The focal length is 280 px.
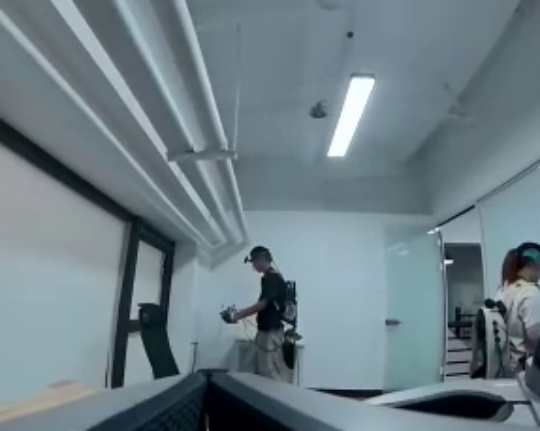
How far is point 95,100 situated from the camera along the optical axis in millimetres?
1134

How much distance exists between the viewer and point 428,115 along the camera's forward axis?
3.45m

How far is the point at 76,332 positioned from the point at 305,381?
2956 millimetres

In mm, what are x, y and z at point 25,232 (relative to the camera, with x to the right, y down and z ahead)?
(-1165, 66, 1046)

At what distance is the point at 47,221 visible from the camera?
1210 millimetres

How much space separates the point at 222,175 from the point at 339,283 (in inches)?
101.26

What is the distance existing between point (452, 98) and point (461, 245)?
6.550ft

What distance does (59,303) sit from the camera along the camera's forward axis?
127.7 cm

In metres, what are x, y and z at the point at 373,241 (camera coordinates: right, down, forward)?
(1.486, 0.362, 4.072)

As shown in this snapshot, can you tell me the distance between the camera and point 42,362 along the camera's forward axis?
1.09 m

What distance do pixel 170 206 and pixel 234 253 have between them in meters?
1.76

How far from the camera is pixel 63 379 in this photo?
1.24 meters

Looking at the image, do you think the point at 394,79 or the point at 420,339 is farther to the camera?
the point at 420,339

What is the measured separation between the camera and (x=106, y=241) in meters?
1.80

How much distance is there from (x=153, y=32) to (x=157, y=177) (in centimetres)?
108.5

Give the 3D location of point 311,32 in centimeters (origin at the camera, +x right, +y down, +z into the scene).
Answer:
(41.4, -159.8, 233.4)

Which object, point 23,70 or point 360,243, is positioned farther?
point 360,243

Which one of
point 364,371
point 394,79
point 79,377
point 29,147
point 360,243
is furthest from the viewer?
point 360,243

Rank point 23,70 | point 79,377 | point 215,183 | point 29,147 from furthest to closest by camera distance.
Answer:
1. point 215,183
2. point 79,377
3. point 29,147
4. point 23,70

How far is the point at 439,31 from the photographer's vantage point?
90.80 inches

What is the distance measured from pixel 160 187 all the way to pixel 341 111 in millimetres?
1713

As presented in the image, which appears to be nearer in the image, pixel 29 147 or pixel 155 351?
pixel 29 147

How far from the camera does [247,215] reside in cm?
417.9
